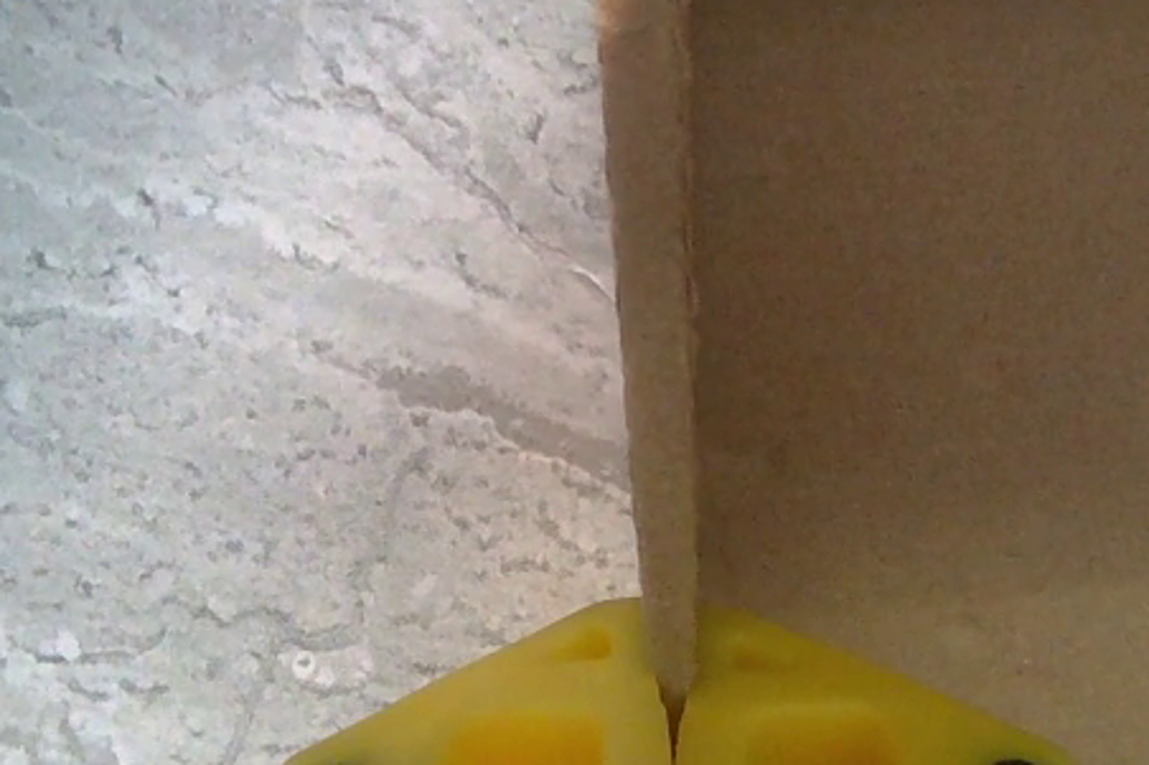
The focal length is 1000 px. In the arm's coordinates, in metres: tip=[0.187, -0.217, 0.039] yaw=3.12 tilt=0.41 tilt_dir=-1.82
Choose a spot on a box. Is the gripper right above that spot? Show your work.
Box: at (1028, 1)
Going straight down, the gripper lands at: (645, 569)
Error right in the image: about 0.045 m
Error up in the image: about 0.066 m
Image right, in the arm's axes = (cos(yaw), sin(yaw)) = (cos(3.12), sin(3.12)) = (-1.000, 0.022)
Image up, in the arm's axes = (-sin(yaw), cos(yaw)) = (-0.022, -1.000)
Move = error right * image right + error up * image up = 0.045 * (-1.000, 0.022) + 0.066 * (-0.022, -1.000) = (-0.046, -0.065) m
New position = tip + move = (0.187, -0.217) + (-0.046, -0.065) = (0.141, -0.282) m
Distance to move = sqrt((-0.046)^2 + (-0.065)^2) = 0.080 m
Lined up (within 0.02 m)? 0.080 >= 0.02, so no
